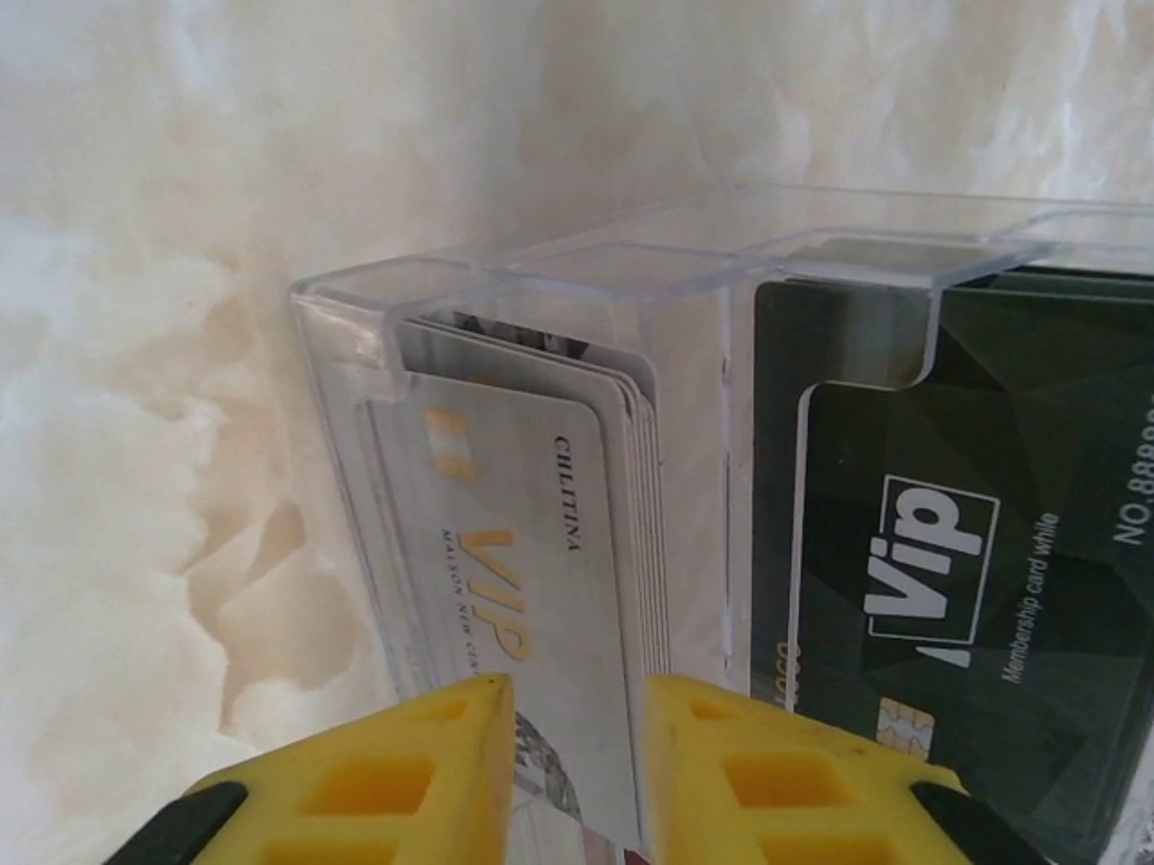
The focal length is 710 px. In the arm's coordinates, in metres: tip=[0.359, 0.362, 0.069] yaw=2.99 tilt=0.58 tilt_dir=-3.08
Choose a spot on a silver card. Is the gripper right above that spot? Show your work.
Silver card: at (525, 615)
Spot straight below the gripper: (497, 619)
Gap right in the picture: about 0.003 m
Gap up in the picture: about 0.001 m
Picture right, in the arm's axes = (cos(yaw), sin(yaw)) = (cos(2.99), sin(2.99)) = (-0.989, 0.151)
Picture up, in the arm's axes = (-sin(yaw), cos(yaw)) = (-0.151, -0.989)
Move = gap right * picture right + gap up * picture up = 0.003 * (-0.989, 0.151) + 0.001 * (-0.151, -0.989) = (-0.003, -0.001) m
Goal = tip + move = (0.359, 0.362) + (-0.003, -0.001) = (0.356, 0.361) m
Length of the move = sqrt((-0.003)^2 + (-0.001)^2) = 0.003 m
Lined up (within 0.02 m)? 0.003 < 0.02, so yes
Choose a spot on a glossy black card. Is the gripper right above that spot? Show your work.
Glossy black card: at (938, 543)
Spot straight below the gripper: (497, 619)
Gap right in the picture: about 0.048 m
Gap up in the picture: about 0.018 m
Picture right, in the arm's axes = (cos(yaw), sin(yaw)) = (cos(2.99), sin(2.99)) = (-0.989, 0.151)
Picture up, in the arm's axes = (-sin(yaw), cos(yaw)) = (-0.151, -0.989)
Move = gap right * picture right + gap up * picture up = 0.048 * (-0.989, 0.151) + 0.018 * (-0.151, -0.989) = (-0.050, -0.011) m
Goal = tip + move = (0.359, 0.362) + (-0.050, -0.011) = (0.309, 0.351) m
Length of the move = sqrt((-0.050)^2 + (-0.011)^2) = 0.051 m
Lined up (within 0.02 m)? 0.051 >= 0.02, so no
